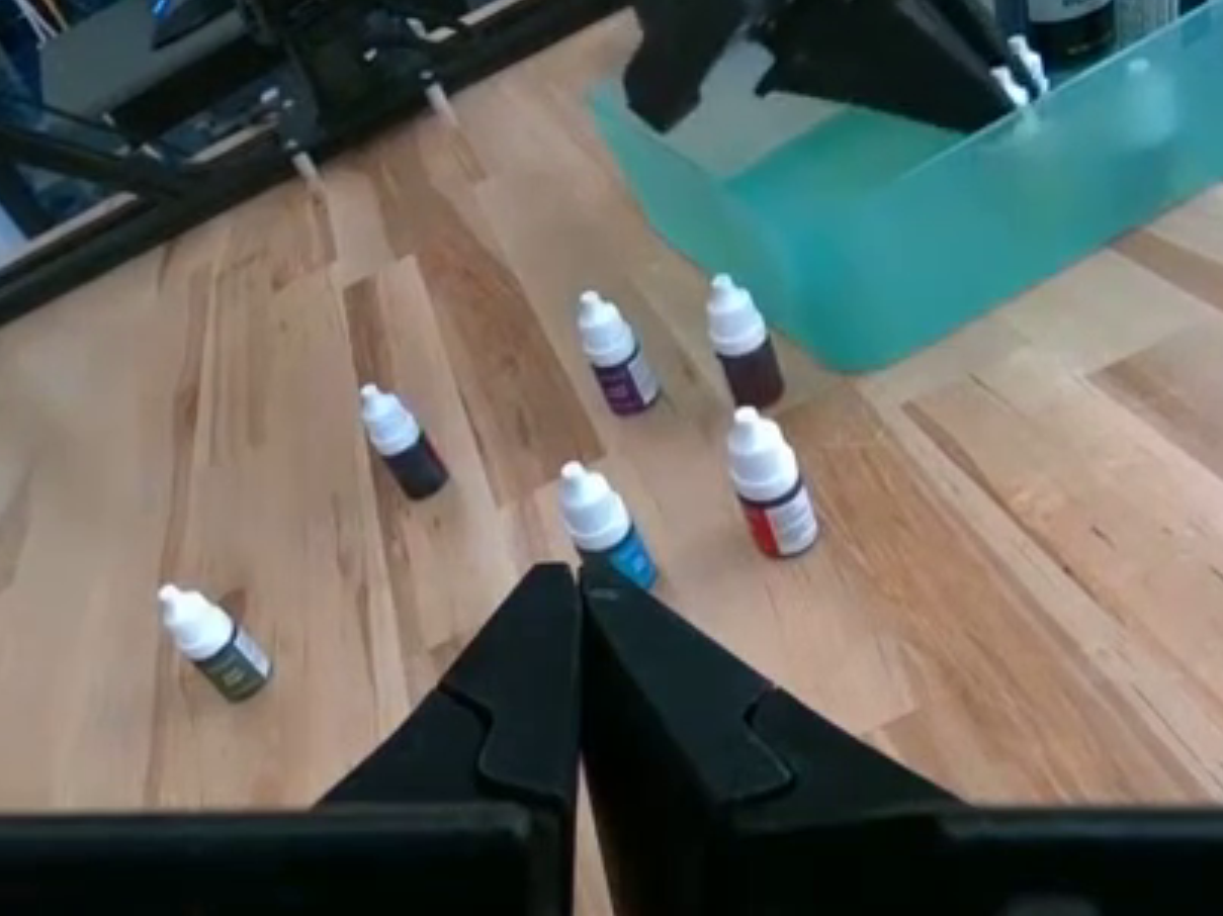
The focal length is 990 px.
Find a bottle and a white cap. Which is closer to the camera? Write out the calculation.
Bottle: at (402, 447), depth ≈ 35.9 cm
White cap: at (599, 523), depth ≈ 27.7 cm
Compare the depths: 27.7 < 35.9
Closer: white cap
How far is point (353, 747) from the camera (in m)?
0.296
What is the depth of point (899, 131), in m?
0.430
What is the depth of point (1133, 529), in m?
0.246
